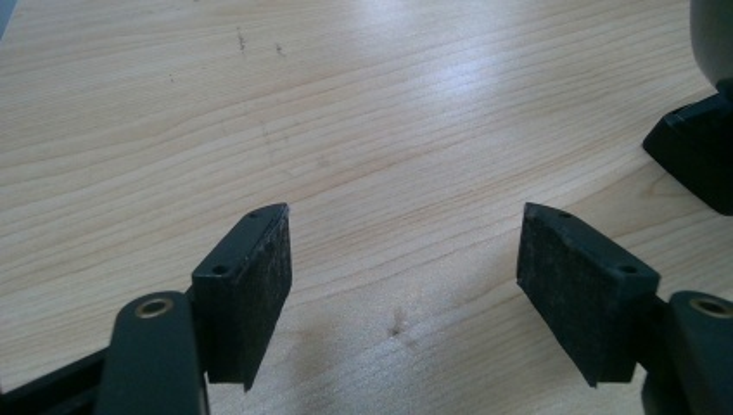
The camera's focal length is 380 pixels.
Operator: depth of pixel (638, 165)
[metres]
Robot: 0.159
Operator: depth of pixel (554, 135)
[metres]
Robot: 0.172
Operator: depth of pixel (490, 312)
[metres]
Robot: 0.125
